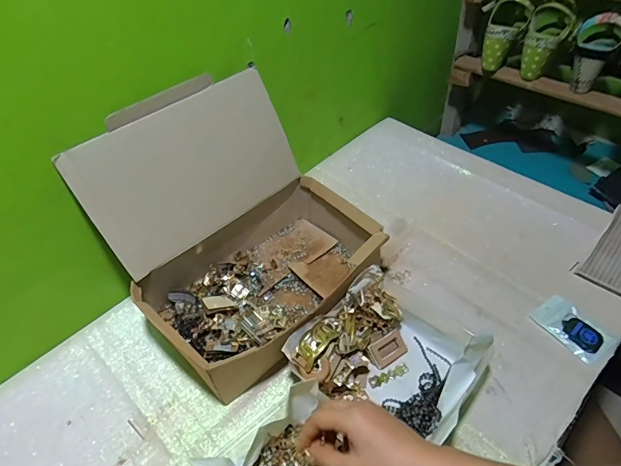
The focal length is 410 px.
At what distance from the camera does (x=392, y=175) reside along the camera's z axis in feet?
2.76

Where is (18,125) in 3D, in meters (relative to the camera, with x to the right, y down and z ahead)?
(-0.330, -0.122, 0.466)

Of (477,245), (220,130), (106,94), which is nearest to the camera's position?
(106,94)

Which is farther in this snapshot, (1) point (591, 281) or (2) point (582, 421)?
(2) point (582, 421)

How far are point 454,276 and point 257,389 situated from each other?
35.8cm

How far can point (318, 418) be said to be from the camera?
0.37 m

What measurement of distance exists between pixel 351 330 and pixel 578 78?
65.9cm

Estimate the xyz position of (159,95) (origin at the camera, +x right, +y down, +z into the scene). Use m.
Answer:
(-0.202, -0.185, 0.554)

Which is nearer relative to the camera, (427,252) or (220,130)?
(220,130)

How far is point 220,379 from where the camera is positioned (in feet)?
1.65

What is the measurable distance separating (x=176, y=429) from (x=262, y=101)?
48.4 centimetres

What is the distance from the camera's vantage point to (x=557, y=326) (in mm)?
599

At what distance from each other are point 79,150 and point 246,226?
0.919 ft

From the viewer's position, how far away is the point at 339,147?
35.94 inches

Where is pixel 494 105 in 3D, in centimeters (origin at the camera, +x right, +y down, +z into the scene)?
(54.9, -38.2, 123.2)

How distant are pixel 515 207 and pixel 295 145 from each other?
43.3cm

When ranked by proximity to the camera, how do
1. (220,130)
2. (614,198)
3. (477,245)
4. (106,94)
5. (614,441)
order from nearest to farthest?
(106,94)
(220,130)
(477,245)
(614,198)
(614,441)

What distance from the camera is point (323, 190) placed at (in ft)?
2.24

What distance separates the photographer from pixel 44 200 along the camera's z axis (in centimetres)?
51.2

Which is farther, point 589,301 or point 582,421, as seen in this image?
point 582,421

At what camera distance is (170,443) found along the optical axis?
531 mm

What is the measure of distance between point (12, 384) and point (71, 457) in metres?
0.16

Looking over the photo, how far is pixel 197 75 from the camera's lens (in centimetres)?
58.6
